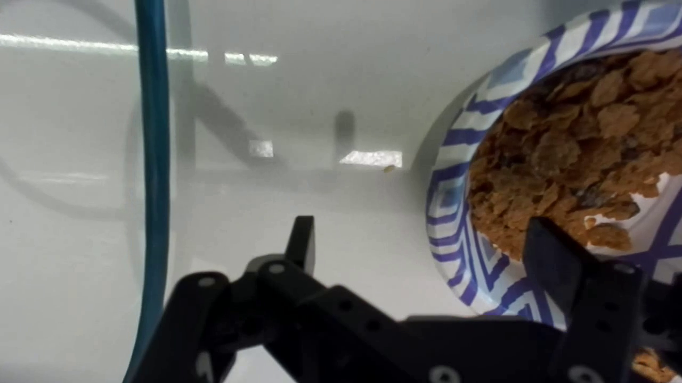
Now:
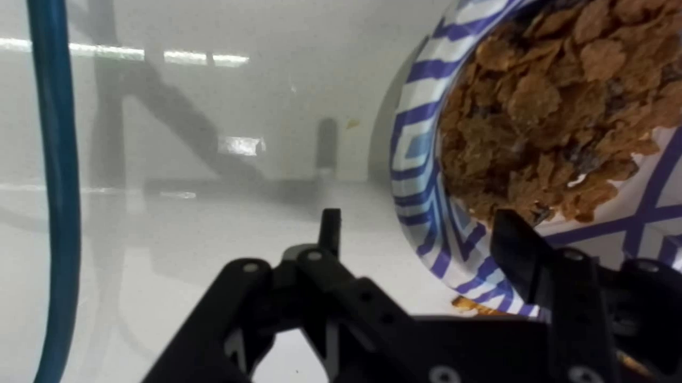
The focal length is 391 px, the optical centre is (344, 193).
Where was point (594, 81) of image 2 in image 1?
[610, 137]
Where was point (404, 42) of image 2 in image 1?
[439, 100]
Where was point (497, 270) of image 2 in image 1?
[519, 299]
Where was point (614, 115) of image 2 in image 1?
[628, 163]
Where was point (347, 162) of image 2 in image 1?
[386, 200]
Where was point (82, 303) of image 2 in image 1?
hidden
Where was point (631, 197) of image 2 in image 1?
[644, 234]
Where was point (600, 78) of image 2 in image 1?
[615, 135]
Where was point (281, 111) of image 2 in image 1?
[330, 158]
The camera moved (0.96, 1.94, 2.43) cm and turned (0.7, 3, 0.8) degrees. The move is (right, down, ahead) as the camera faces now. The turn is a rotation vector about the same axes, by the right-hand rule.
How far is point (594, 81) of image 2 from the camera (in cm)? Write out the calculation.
Match in image 1: (610, 137)
Lens distortion: small
With the camera's turn undone = (610, 137) rotated by (-0.7, -3, -0.8) degrees = (580, 140)
Shift in y = 140 − 81 = 59 px
Pixels from centre = 140 − 193 = -53 px
Depth = (focal length × move down − pixels from centre × move ahead) / shift = (391 × 1.94 − (-53) × 2.43) / 59 = (758.54 − (-128.79)) / 59 = 887.33 / 59 = 15.0 cm
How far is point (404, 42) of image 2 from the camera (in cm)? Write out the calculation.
Match in image 1: (439, 100)
Lens distortion: small
With the camera's turn undone = (439, 100) rotated by (-0.7, -3, -0.8) degrees = (416, 105)
Shift in y = 105 − 42 = 63 px
Pixels from centre = 105 − 193 = -88 px
Depth = (focal length × move down − pixels from centre × move ahead) / shift = (391 × 1.94 − (-88) × 2.43) / 63 = (758.54 − (-213.84)) / 63 = 972.38 / 63 = 15.4 cm
